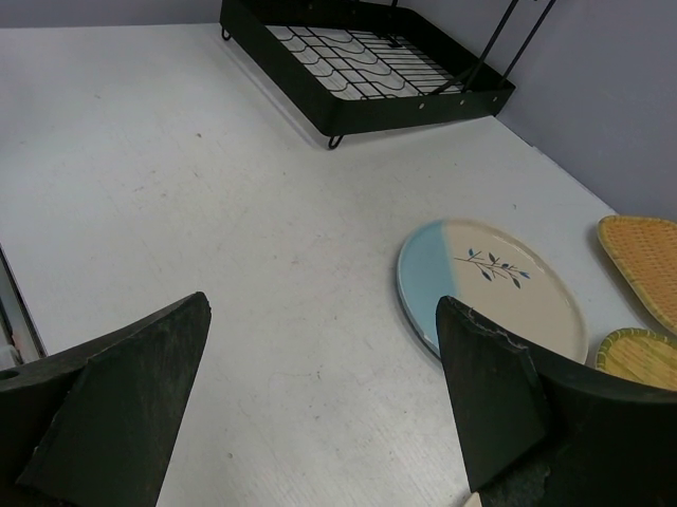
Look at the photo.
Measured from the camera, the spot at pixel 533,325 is 414 millimeters away.
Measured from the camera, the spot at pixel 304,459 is 284 millimeters away.
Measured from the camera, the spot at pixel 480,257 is 457 millimeters away.
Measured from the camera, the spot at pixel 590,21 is 593 millimeters away.
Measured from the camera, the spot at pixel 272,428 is 291 millimeters away.
